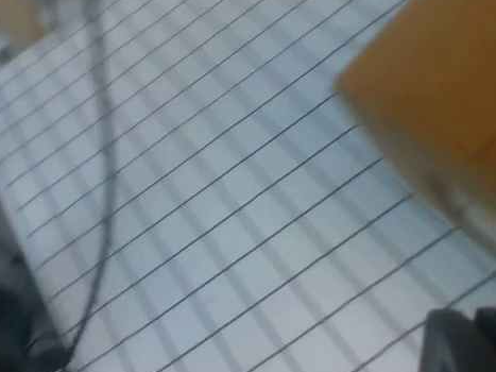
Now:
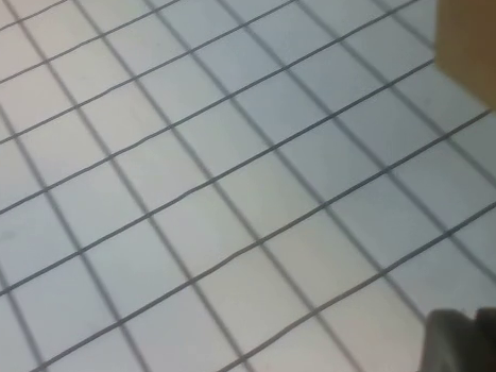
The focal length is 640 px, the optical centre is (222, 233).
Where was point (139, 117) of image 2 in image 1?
[291, 208]
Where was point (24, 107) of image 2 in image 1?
[217, 209]
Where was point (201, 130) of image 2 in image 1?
[332, 213]
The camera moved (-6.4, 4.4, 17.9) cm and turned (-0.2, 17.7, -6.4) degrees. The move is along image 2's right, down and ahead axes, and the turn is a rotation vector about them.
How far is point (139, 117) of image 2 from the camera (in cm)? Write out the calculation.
In image 1: (291, 208)
Lens distortion: small
With the camera's turn undone = (291, 208) rotated by (0.2, -17.7, 6.4) degrees = (94, 202)
Parallax in y = 202 - 117 = 85 px
Pixels from centre = 202 - 233 = -31 px
Depth = (focal length · move down - pixels from centre · move ahead) / parallax = (640 · 4.4 - (-31) · 17.9) / 85 = (2816 - (-554.9)) / 85 = 3370.9 / 85 = 39.7 cm
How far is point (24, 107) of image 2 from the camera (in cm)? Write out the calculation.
In image 1: (217, 209)
Lens distortion: small
With the camera's turn undone = (217, 209) rotated by (0.2, -17.7, 6.4) degrees = (16, 194)
Parallax in y = 194 - 107 = 87 px
Pixels from centre = 194 - 233 = -39 px
Depth = (focal length · move down - pixels from centre · move ahead) / parallax = (640 · 4.4 - (-39) · 17.9) / 87 = (2816 - (-698.1)) / 87 = 3514.1 / 87 = 40.4 cm
